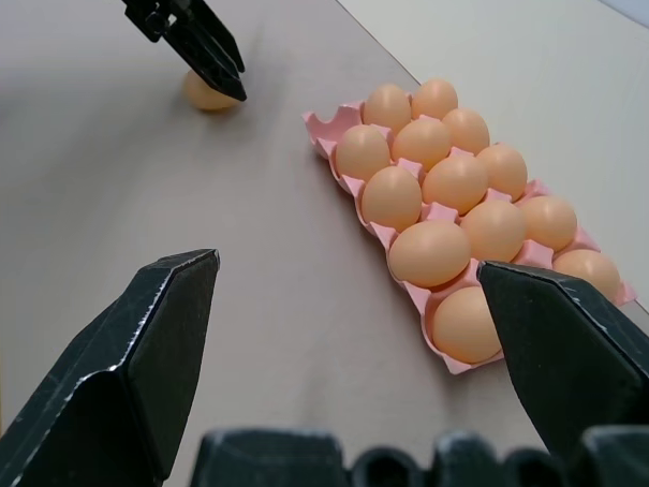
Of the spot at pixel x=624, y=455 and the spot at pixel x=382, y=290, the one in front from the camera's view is the spot at pixel x=624, y=455.
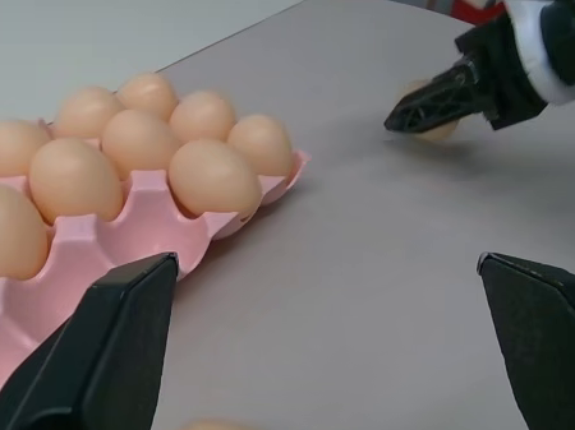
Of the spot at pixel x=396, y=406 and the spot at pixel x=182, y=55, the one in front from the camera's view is the spot at pixel x=396, y=406.
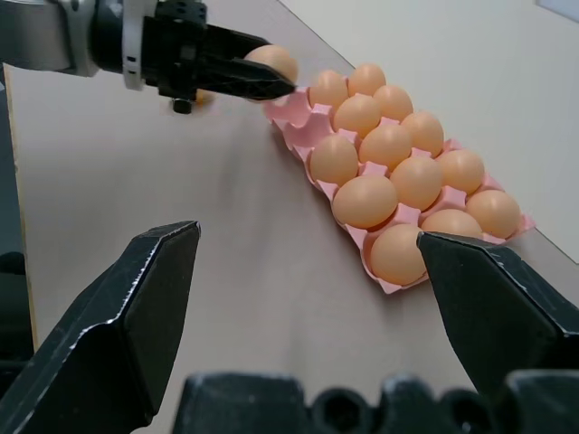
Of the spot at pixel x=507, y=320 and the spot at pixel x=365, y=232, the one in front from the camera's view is the spot at pixel x=507, y=320.
